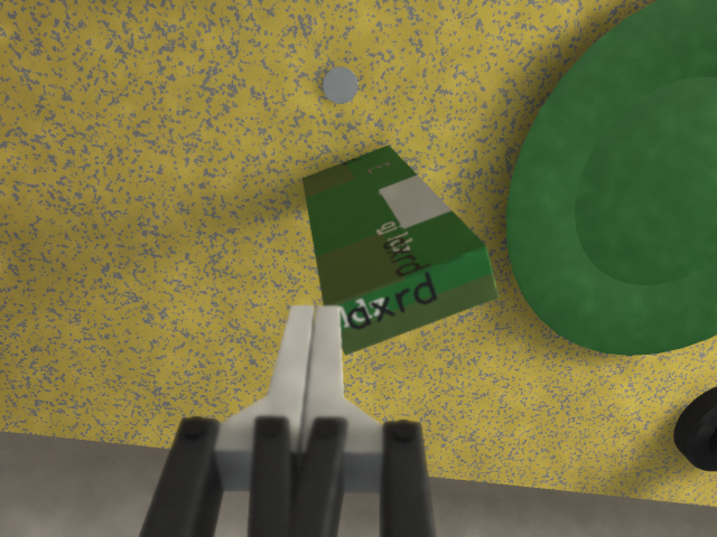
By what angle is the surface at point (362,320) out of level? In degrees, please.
0 deg.

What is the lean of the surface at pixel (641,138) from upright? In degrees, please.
90 deg.

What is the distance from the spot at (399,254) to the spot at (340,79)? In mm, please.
165 mm.

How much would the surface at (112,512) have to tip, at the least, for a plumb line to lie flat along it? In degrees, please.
0 deg.

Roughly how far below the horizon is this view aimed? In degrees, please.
64 deg.

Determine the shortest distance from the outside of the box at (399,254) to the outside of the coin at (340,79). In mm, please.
34 mm.

